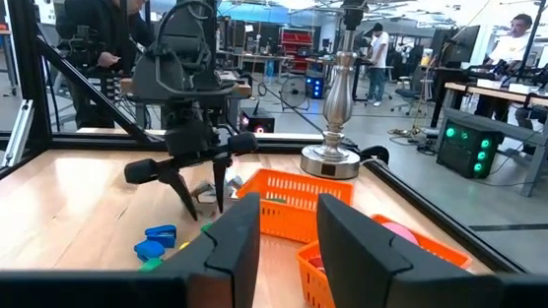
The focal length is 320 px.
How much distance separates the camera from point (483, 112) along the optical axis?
3519mm

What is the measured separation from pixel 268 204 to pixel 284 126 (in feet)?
10.471

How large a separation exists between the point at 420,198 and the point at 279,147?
337 millimetres

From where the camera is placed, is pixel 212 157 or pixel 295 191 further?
pixel 295 191

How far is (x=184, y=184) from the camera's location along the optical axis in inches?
17.68

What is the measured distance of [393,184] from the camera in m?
0.634

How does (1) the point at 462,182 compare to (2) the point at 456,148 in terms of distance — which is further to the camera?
(2) the point at 456,148

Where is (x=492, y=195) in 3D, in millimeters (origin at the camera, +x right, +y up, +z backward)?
(1837, -349, -2745)

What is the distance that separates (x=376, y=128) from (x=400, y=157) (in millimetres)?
735

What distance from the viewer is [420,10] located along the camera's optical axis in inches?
168.60

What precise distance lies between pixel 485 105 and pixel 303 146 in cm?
351.9

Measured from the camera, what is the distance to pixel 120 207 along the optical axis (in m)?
0.473

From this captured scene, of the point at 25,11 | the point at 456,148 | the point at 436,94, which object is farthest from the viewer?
the point at 436,94

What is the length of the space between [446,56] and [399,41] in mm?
852

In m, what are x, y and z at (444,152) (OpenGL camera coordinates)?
(1.776, 0.021, -3.403)

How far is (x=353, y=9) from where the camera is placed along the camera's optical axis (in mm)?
607

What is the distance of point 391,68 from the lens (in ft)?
14.519

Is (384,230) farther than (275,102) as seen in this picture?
No

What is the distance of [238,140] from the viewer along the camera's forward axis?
1.539 ft

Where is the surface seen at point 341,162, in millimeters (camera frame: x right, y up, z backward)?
(135, -18, -650)

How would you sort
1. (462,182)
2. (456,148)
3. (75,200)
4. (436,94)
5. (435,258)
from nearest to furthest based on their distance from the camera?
(435,258)
(75,200)
(462,182)
(456,148)
(436,94)

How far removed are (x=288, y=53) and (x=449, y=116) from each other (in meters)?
2.197

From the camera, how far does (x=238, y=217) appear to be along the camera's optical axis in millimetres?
83
